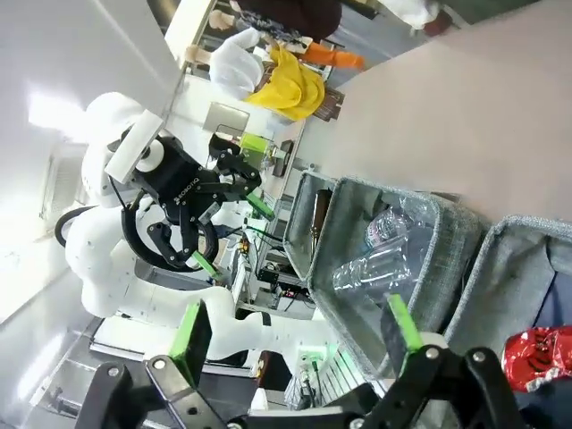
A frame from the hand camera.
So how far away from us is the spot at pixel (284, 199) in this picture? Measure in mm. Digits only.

2279

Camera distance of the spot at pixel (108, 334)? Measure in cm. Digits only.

356.6

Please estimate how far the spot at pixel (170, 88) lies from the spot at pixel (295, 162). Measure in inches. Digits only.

136.1

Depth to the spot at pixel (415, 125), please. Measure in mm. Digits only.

549

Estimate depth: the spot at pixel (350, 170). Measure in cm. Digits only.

79.6

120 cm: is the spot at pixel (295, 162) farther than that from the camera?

Yep.

